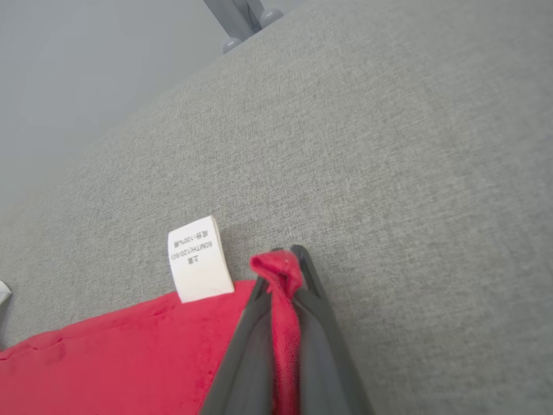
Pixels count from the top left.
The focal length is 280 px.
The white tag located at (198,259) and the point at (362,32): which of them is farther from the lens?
point at (362,32)

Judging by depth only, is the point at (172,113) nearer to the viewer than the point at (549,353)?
No

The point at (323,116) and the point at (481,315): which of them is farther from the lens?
point at (323,116)

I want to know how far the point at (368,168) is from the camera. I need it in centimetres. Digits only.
11.1

